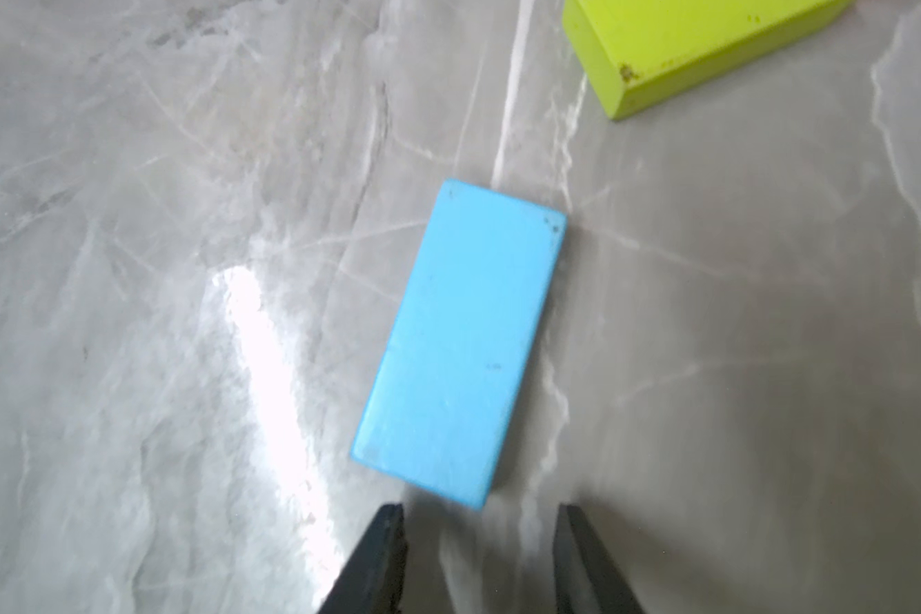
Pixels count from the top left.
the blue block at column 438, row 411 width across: 28 millimetres
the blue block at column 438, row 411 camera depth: 93 millimetres
